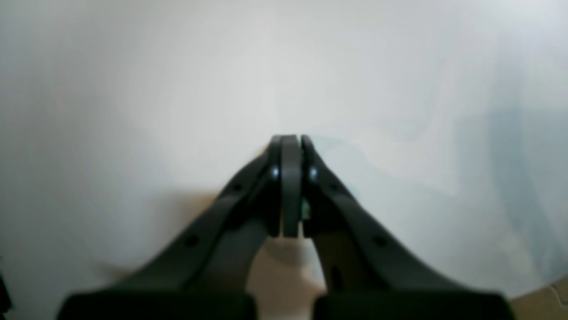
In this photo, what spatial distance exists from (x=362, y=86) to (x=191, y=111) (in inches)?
3.62

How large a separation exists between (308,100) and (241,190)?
5.8 centimetres

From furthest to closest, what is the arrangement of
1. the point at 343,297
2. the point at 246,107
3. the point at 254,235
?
the point at 246,107 → the point at 254,235 → the point at 343,297

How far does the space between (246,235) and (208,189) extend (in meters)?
0.076

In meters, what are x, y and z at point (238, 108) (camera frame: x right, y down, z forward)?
(-0.026, -0.028, 0.127)

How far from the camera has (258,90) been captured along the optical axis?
121 millimetres

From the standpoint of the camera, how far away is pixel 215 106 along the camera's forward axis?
130 mm

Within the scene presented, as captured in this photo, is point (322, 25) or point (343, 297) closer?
point (343, 297)

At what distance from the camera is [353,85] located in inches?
4.38

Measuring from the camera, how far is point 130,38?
133mm

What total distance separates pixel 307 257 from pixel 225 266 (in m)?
0.089

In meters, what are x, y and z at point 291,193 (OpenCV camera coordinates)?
(0.001, 0.012, 0.096)

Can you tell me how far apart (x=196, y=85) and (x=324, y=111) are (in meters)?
0.070

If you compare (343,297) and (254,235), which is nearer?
(343,297)

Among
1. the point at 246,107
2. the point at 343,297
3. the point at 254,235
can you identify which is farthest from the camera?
the point at 246,107

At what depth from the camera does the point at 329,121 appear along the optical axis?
0.119 meters

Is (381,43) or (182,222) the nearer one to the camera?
(381,43)

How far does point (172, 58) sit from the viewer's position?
0.129 meters

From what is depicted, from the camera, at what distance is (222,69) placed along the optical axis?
0.123m

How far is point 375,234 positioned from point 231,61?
0.338ft

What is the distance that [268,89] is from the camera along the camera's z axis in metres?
0.120

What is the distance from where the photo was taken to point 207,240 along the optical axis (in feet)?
0.207

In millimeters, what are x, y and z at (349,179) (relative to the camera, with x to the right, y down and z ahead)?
(32, 9, 127)
